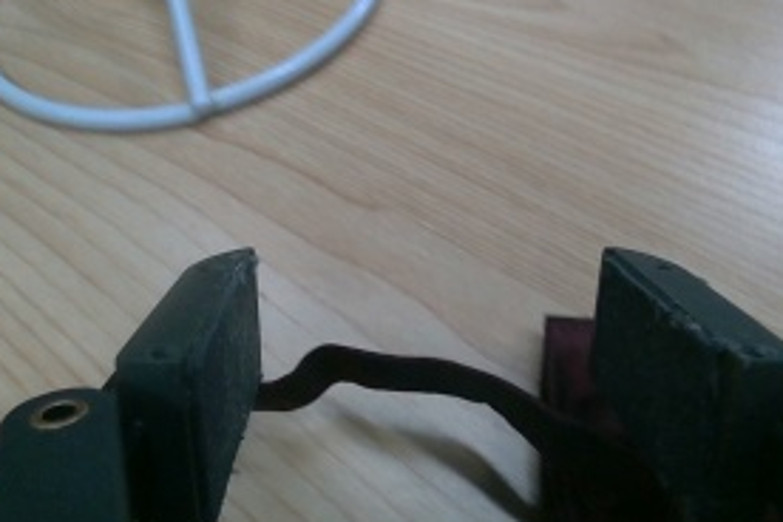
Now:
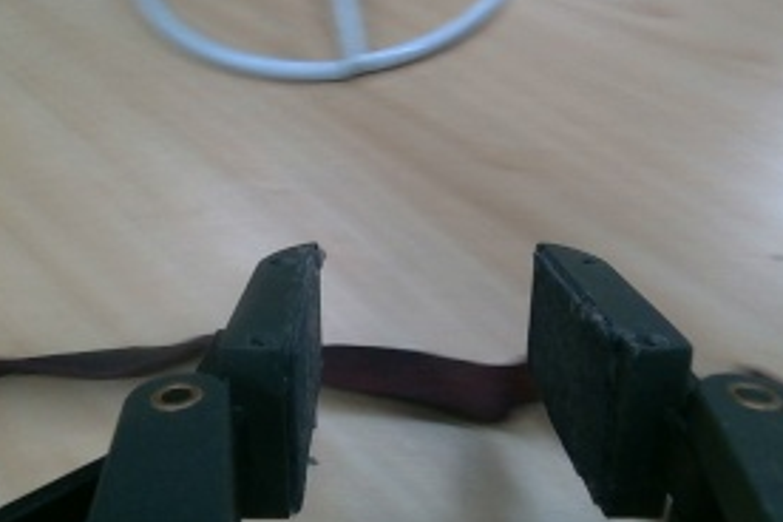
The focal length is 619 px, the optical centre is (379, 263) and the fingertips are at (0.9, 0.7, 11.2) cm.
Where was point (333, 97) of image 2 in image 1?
[180, 146]
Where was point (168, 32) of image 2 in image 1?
out of view
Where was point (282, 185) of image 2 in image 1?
[120, 258]
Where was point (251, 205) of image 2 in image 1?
[83, 287]
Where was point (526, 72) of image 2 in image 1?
[399, 90]
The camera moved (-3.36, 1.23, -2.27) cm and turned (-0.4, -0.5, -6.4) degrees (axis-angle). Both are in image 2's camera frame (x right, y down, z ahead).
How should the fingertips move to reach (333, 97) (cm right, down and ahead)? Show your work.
Match in image 1: (180, 146)
Lens distortion: small
Corrected for the turn = (180, 146) rotated by (0.4, 0.5, 6.4) degrees = (200, 121)
Parallax in x = 200 − 333 = -133 px
Pixels from centre = 200 − 379 = -179 px
Depth = (focal length × move right − pixels from centre × move ahead) / parallax = (619 × (-3.36) − (-179) × (-2.27)) / (-133) = (-2079.84 − 406.33) / (-133) = -2486.17 / (-133) = 18.7 cm
Right of the camera = (x − centre x) × depth / focal length = (333 − 379) × 18.7 / 619 = -1.4 cm
Down from the camera = (y − centre y) × depth / focal length = (97 − 263) × 18.7 / 619 = -5.0 cm
Offset = (right, down, depth) − fingertips = (-1.4, -5.0, 18.7) − (0.9, 0.7, 11.2) = (-2.3, -5.7, 7.5) cm
Between the fingers? no
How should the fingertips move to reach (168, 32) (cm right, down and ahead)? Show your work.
Match in image 1: out of view, so can't triangulate
Estimated depth ≈ 19.9 cm
Right of the camera = (x − centre x) × depth / focal length = (168 − 379) × 19.9 / 619 = -6.8 cm
Down from the camera = (y − centre y) × depth / focal length = (32 − 263) × 19.9 / 619 = -7.4 cm
Offset = (right, down, depth) − fingertips = (-6.8, -7.4, 19.9) − (0.9, 0.7, 11.2) = (-7.7, -8.1, 8.7) cm
Between the fingers? no
